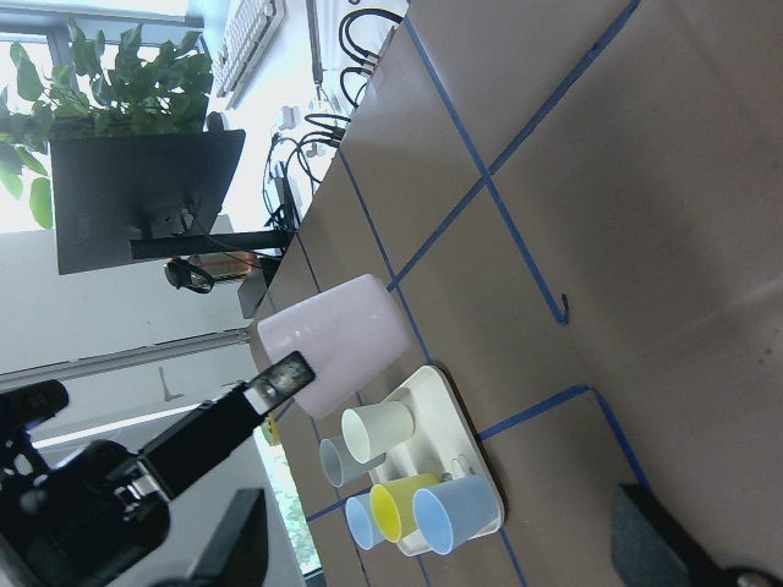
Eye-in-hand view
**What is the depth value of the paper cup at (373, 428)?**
About 30.7 in.

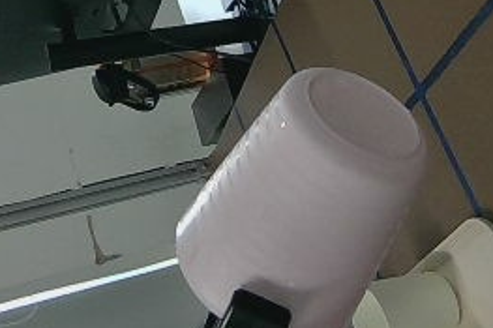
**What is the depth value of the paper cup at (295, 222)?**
About 12.0 in.

